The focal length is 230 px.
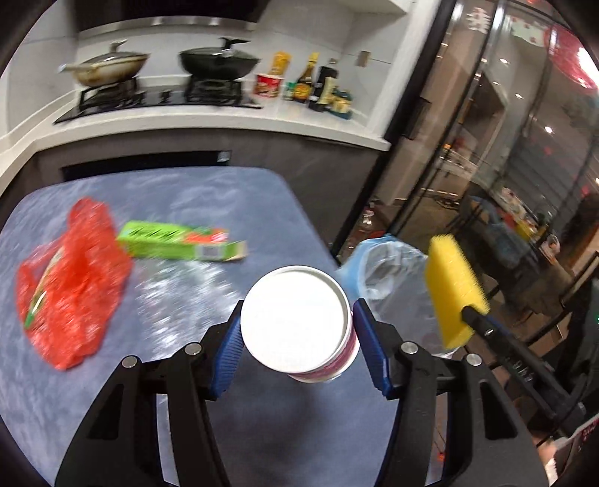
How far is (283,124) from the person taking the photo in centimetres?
64.9

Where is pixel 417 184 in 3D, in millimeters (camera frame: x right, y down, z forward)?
(468, -237, 818)

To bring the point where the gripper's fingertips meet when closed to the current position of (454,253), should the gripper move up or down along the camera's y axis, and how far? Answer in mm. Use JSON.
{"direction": "up", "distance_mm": 23}

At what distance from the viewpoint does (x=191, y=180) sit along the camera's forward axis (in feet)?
1.30

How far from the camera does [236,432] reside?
15.1 centimetres

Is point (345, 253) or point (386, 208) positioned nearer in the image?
point (345, 253)

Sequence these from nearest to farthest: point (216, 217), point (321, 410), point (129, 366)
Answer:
point (129, 366), point (321, 410), point (216, 217)

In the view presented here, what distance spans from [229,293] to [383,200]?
2.24m

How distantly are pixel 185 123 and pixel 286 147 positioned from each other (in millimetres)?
343

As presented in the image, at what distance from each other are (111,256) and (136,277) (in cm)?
4.5

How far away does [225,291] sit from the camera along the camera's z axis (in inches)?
10.16

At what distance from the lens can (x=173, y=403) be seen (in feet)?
0.15

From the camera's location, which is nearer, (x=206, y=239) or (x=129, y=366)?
(x=129, y=366)

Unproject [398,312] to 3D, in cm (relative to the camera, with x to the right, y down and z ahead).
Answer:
(23.6, 16.7, 50.5)

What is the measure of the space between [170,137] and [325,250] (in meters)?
0.54

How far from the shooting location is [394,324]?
514 mm

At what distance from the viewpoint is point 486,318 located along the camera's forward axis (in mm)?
146

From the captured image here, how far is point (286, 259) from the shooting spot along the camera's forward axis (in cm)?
32.4

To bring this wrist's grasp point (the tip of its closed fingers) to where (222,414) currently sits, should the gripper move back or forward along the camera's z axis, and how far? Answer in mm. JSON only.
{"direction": "forward", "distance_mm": 29}

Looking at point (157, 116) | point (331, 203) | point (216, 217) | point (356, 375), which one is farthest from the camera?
point (331, 203)

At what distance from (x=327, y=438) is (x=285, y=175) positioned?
2.588 ft

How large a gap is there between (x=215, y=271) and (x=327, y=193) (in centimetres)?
78.0

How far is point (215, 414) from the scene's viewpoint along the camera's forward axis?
0.518ft

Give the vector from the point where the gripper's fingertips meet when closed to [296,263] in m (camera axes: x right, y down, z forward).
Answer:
(-0.005, -0.006, 0.194)

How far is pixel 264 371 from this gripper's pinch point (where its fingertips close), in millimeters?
125

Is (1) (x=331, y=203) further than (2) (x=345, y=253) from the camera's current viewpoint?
No

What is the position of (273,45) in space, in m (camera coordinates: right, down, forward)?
(-0.133, -0.990, 0.836)
